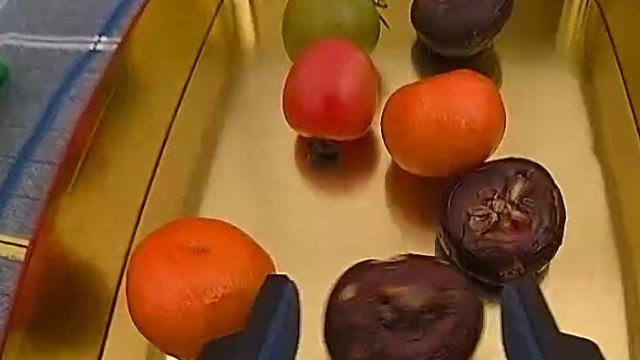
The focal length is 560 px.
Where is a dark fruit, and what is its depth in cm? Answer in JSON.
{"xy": [403, 327], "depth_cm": 13.1}
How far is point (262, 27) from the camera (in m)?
0.239
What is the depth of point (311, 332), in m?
0.156
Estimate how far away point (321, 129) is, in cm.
18.2
